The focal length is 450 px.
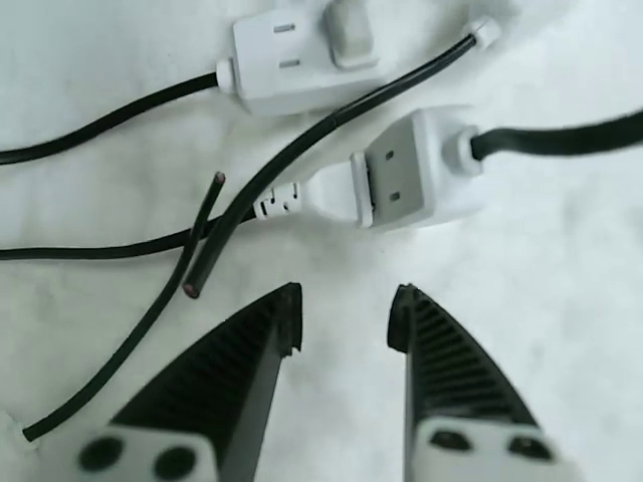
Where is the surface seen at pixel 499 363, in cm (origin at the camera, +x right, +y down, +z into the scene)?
(6.0, 4.3, 16.1)

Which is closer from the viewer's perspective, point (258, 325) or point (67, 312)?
point (258, 325)

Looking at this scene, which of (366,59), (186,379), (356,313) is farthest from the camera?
(356,313)

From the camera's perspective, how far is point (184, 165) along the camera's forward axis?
171 millimetres

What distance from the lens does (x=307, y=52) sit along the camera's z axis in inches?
5.81

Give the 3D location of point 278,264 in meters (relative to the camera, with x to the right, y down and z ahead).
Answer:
(-0.019, 0.009, 0.168)

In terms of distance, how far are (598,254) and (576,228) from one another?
0.012 m

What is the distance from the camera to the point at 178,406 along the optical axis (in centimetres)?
8.6

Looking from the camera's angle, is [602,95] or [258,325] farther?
[602,95]

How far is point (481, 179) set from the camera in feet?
0.380

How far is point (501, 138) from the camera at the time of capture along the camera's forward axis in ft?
0.325

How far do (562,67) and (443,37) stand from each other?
42mm

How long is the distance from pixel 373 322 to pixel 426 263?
0.029 metres

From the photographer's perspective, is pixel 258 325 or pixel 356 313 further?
pixel 356 313

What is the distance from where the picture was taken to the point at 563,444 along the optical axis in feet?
0.519

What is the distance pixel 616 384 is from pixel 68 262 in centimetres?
20.5

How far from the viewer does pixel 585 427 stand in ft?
0.517

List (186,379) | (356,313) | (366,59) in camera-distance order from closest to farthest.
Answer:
(186,379) → (366,59) → (356,313)

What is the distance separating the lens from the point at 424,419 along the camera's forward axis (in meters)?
0.083

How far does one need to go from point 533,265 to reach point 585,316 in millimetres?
25

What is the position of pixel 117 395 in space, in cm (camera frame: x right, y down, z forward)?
(-8.1, 5.9, 17.4)

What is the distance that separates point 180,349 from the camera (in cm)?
17.2

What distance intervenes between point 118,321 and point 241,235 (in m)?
0.058
